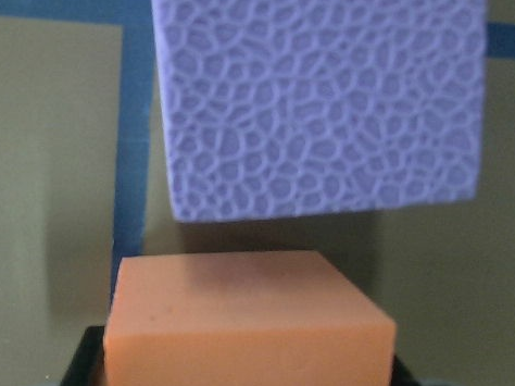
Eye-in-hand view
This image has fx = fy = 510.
<question>What's the range from the camera to the orange block near (248, 357) in cm? Number only.</question>
<answer>11.1</answer>
<question>What's the range from the camera to the purple block near (321, 84) in cm? Number only.</question>
<answer>9.1</answer>
<question>left or right for the purple block near (321, 84)</question>
<answer>right</answer>
